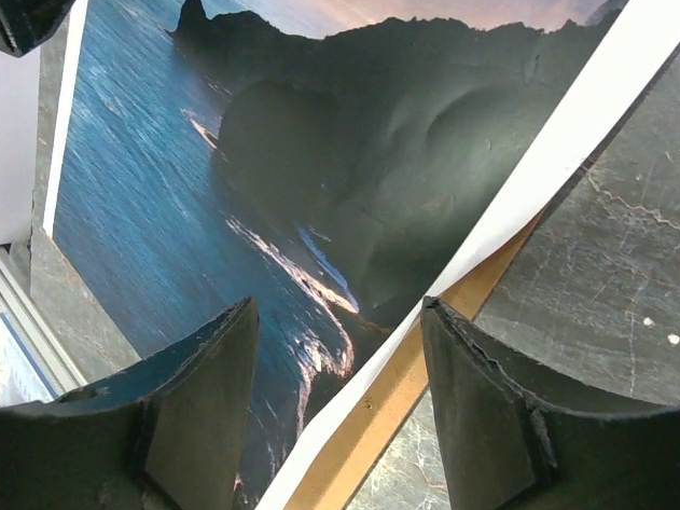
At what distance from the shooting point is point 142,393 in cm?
7.5

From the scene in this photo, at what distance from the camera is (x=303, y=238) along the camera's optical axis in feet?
0.659

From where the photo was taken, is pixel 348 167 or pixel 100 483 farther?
pixel 348 167

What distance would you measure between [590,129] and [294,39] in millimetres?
115

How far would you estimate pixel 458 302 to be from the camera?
0.162 meters

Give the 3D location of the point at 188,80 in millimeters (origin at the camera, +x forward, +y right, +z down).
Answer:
(229, -75, -86)

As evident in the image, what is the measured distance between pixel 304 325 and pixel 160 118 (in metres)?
0.138

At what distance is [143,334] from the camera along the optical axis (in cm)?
30.4

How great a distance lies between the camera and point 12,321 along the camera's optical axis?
47.0cm

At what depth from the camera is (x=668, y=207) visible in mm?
122

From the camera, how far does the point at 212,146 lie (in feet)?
0.744

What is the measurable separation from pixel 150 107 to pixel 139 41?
0.035 meters

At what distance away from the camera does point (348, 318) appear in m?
0.193

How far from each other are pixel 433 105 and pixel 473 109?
0.046ft

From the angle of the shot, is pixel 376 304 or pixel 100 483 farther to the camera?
pixel 376 304

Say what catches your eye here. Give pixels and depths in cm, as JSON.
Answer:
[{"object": "brown backing board", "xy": [396, 414], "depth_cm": 18.8}]

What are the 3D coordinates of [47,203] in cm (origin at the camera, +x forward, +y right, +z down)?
(36.0, -22.7, -4.0)
